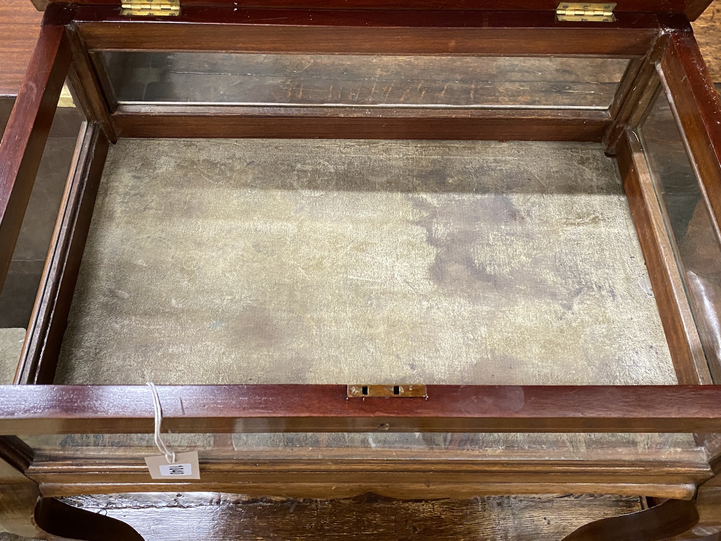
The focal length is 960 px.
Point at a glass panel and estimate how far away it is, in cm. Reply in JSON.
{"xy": [384, 444], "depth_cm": 66.0}
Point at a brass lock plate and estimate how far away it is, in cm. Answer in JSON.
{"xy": [385, 391], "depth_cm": 57.1}
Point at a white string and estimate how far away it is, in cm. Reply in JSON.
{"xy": [157, 426], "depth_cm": 56.2}
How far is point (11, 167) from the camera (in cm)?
62.9
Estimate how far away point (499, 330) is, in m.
0.733
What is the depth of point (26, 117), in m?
0.650
